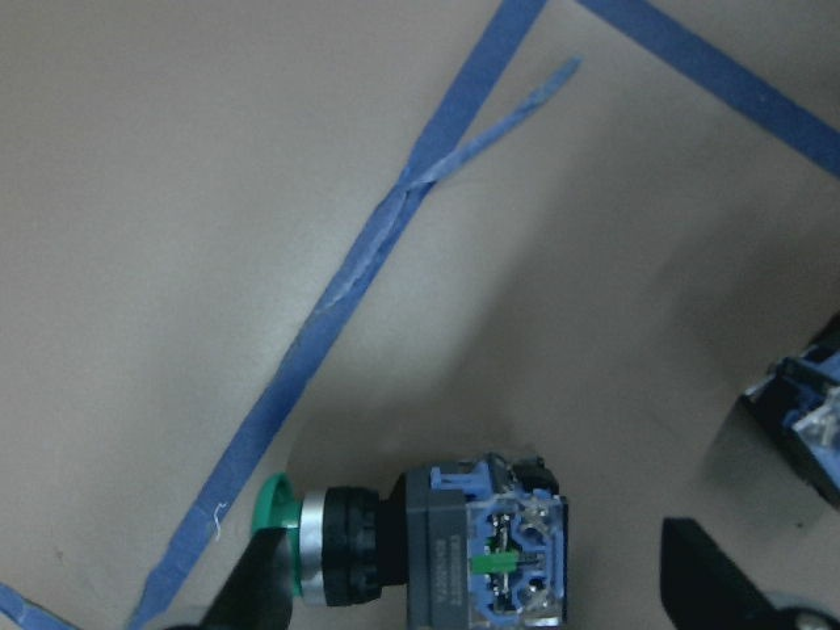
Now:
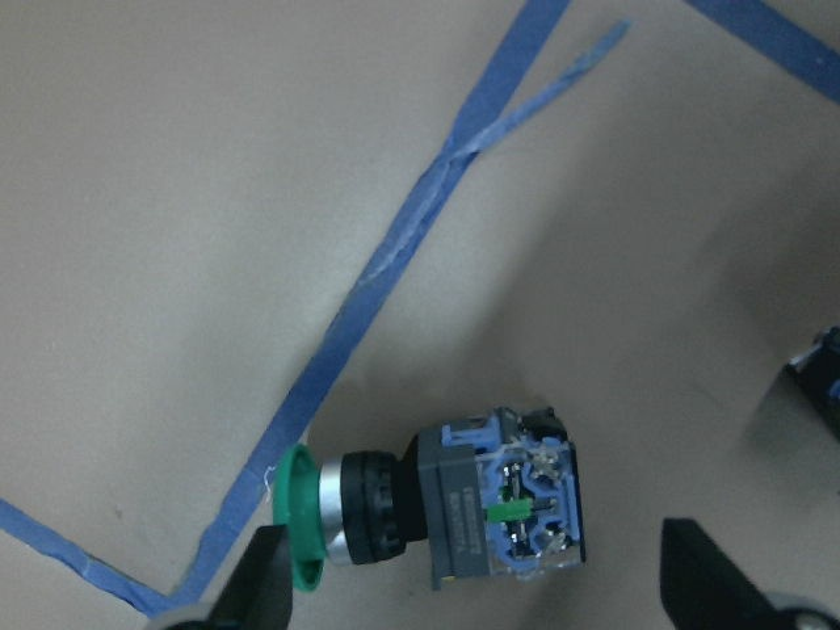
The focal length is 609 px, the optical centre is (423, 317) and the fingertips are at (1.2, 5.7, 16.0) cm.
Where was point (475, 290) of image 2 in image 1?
[435, 320]
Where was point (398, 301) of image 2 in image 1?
[354, 331]
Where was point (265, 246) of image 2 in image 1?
[219, 274]
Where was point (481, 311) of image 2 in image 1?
[439, 341]
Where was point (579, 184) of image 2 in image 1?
[535, 214]
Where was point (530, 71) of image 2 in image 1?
[486, 104]
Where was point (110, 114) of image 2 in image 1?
[64, 139]
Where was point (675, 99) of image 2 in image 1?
[626, 133]
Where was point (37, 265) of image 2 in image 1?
out of view
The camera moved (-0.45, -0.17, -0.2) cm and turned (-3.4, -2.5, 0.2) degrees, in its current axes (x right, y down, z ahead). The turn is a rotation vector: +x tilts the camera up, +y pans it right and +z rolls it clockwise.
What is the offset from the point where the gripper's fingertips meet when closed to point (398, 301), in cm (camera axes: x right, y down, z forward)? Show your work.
Same point in image 1: (354, 331)
Lens distortion: small
Corrected for the turn = (354, 331) rotated by (3.4, 2.5, -0.2) degrees = (381, 295)
Shift in x = 381 − 398 = -17 px
Pixels from centre = 381 − 423 = -42 px
Depth = (focal length × move right − pixels from centre × move ahead) / shift = (609 × (-0.45) − (-42) × (-0.2)) / (-17) = (-274.05 − 8.4) / (-17) = -282.45 / (-17) = 16.6 cm
Right of the camera = (x − centre x) × depth / focal length = (398 − 423) × 16.6 / 609 = -0.7 cm
Down from the camera = (y − centre y) × depth / focal length = (301 − 317) × 16.6 / 609 = -0.4 cm
Offset = (right, down, depth) − fingertips = (-0.7, -0.4, 16.6) − (1.2, 5.7, 16.0) = (-1.9, -6.1, 0.6) cm
Between the fingers? no
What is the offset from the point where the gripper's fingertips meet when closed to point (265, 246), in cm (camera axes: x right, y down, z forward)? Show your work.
Same point in image 1: (219, 274)
Lens distortion: small
Corrected for the turn = (219, 274) rotated by (3.4, 2.5, -0.2) degrees = (247, 239)
Shift in x = 247 − 265 = -18 px
Pixels from centre = 247 − 423 = -176 px
Depth = (focal length × move right − pixels from centre × move ahead) / shift = (609 × (-0.45) − (-176) × (-0.2)) / (-18) = (-274.05 − 35.2) / (-18) = -309.25 / (-18) = 17.2 cm
Right of the camera = (x − centre x) × depth / focal length = (265 − 423) × 17.2 / 609 = -4.5 cm
Down from the camera = (y − centre y) × depth / focal length = (246 − 317) × 17.2 / 609 = -2.0 cm
Offset = (right, down, depth) − fingertips = (-4.5, -2.0, 17.2) − (1.2, 5.7, 16.0) = (-5.7, -7.7, 1.2) cm
Between the fingers? no
